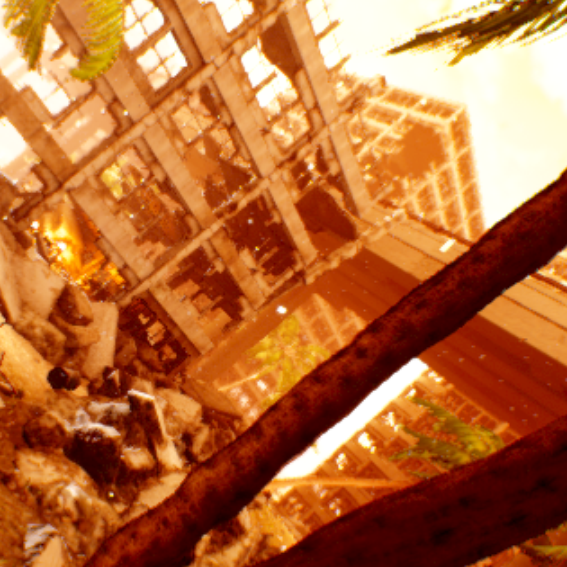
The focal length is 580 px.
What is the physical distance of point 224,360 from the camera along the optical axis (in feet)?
147

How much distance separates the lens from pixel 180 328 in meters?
23.1

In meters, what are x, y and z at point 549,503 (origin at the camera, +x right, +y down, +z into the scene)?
(0.63, 0.54, 1.52)

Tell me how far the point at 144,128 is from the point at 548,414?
27405 millimetres

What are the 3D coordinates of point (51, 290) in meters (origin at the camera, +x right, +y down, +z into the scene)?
(-6.95, 0.20, 16.21)

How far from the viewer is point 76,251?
31.0 metres

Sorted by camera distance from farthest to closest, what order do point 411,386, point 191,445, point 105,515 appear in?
1. point 411,386
2. point 191,445
3. point 105,515

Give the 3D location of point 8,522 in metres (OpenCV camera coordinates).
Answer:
(-3.61, 3.14, 6.94)

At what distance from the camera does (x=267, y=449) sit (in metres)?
3.81

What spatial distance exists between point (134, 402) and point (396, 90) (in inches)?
2625

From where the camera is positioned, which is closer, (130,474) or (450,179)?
(130,474)

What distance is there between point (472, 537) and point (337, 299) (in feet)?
157

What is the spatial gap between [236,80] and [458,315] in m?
17.6

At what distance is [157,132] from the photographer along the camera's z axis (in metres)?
18.6

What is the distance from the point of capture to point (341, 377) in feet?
12.5

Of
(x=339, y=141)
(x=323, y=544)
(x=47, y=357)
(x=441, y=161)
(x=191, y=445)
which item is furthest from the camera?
(x=441, y=161)

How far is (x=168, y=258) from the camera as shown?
69.6 ft

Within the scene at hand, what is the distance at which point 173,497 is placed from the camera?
389 cm

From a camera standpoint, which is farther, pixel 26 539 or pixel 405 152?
pixel 405 152

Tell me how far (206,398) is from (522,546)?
1355cm

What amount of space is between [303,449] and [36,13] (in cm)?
809

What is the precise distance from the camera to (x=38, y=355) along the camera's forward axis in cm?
1422

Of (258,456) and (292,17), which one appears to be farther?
(292,17)
